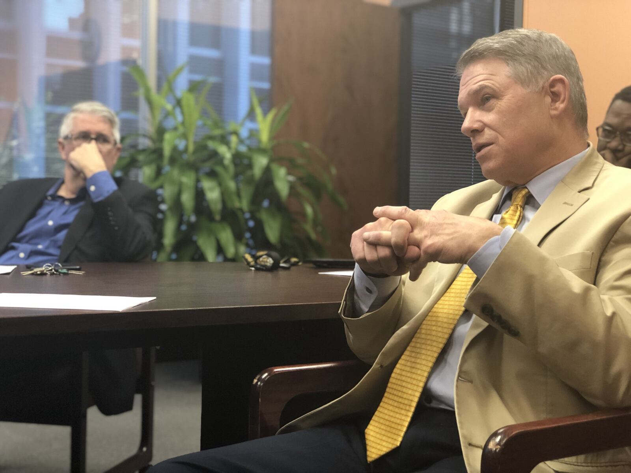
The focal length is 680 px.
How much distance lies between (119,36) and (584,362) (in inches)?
174

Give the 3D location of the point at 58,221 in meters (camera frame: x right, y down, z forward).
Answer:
(-1.13, -0.06, 2.97)

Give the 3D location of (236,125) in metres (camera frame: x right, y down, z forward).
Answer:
(-0.54, -0.76, 4.65)

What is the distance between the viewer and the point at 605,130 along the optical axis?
6.11 feet

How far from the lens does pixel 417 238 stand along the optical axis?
45.4 inches

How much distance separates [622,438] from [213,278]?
1151 mm

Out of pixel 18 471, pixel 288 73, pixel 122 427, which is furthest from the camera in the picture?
pixel 288 73

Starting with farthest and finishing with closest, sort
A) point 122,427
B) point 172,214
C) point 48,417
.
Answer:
point 172,214 → point 122,427 → point 48,417

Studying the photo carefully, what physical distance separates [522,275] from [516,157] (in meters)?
0.35

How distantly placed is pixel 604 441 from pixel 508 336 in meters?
0.22

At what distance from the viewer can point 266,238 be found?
420 centimetres

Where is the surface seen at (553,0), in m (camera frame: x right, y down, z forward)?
(0.69, -0.69, 1.97)

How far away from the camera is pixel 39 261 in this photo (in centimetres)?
286

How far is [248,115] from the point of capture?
4.59 meters

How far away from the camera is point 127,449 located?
2.96 m

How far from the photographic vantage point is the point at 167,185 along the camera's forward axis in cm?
390

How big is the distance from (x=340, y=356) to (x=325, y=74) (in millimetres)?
3819

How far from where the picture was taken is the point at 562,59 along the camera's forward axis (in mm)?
1330

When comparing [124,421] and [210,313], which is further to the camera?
[124,421]

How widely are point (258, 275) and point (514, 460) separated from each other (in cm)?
119

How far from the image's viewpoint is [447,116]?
2.32 metres

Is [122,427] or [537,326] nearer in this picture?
[537,326]
